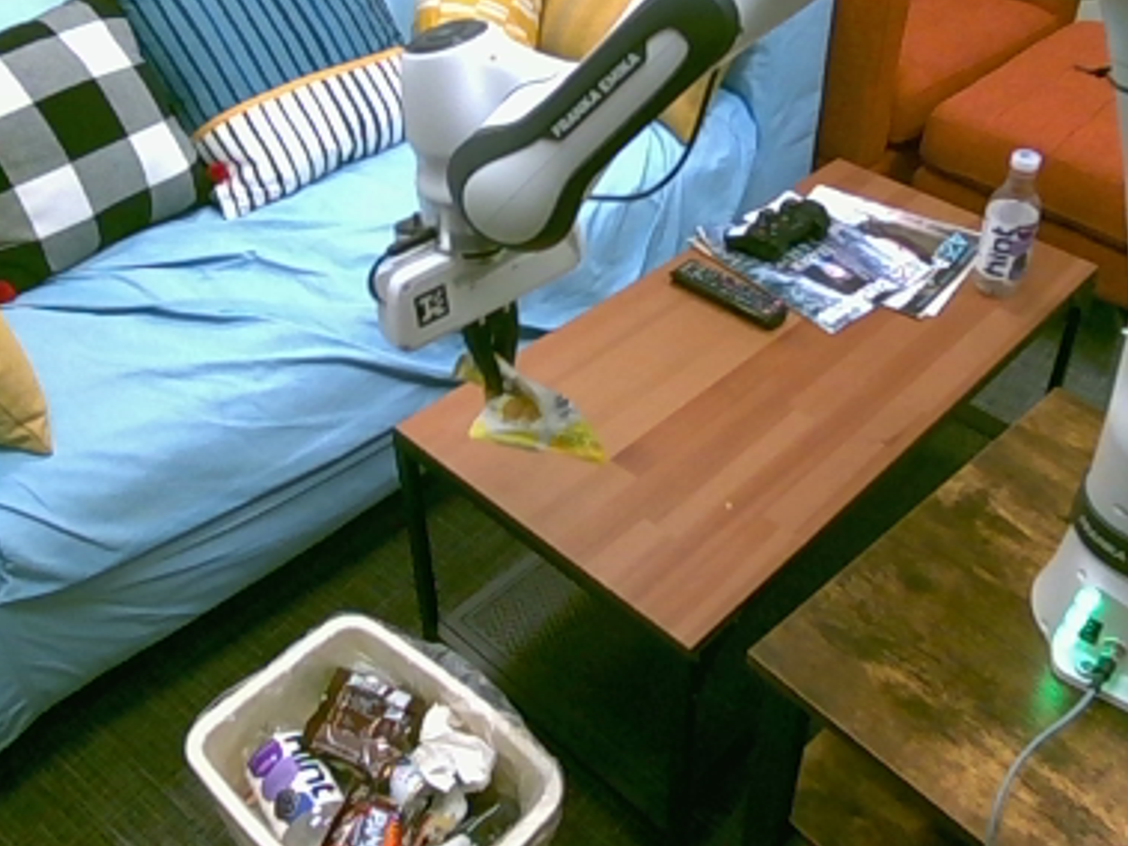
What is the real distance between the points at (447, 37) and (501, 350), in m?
0.299
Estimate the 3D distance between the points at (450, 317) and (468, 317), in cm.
1.9
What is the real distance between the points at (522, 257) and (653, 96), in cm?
29.0
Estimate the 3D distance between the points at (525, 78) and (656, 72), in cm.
15.8
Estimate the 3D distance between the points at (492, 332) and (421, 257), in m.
0.113
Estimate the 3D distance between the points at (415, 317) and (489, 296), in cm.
7.6
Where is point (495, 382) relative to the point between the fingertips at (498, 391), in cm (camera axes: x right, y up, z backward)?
0.0, 1.0, 2.2
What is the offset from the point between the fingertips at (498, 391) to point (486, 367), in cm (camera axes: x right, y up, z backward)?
-0.7, 2.5, 3.7
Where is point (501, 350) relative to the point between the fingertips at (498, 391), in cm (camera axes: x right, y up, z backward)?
0.6, 4.1, 3.3
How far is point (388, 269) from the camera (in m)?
0.963
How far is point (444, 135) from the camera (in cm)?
91.6
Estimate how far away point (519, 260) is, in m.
1.039
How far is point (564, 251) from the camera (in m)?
1.072
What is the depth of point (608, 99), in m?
0.796
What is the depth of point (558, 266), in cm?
107.4
